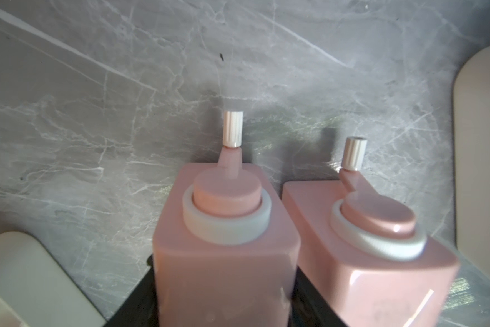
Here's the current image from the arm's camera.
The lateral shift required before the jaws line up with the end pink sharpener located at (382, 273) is 6 centimeters right.
